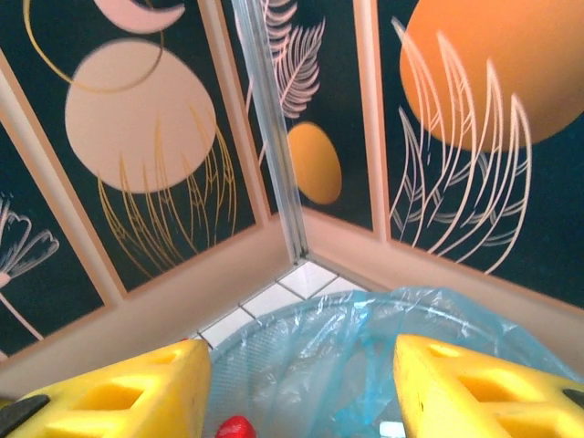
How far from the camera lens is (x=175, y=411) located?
6.9cm

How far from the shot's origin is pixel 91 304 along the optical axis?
650mm

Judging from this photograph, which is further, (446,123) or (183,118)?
(183,118)

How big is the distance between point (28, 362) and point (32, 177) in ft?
1.04

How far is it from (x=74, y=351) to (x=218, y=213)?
0.37 meters

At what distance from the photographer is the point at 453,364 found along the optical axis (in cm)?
7.2

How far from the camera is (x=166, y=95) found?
63.5cm

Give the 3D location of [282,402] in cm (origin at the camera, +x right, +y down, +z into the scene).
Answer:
(-0.8, 15.9, 31.7)

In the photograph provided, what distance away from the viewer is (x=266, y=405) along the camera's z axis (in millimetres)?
310

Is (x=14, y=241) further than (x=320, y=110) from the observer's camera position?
No

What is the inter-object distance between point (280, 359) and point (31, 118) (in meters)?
0.51

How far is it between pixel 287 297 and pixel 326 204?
21.5 cm

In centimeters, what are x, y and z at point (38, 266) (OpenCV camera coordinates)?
(-41.2, 7.2, 58.1)

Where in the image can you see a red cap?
(235, 427)

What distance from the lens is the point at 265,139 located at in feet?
2.56

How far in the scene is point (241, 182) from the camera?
2.572 feet

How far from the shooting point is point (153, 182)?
663 millimetres
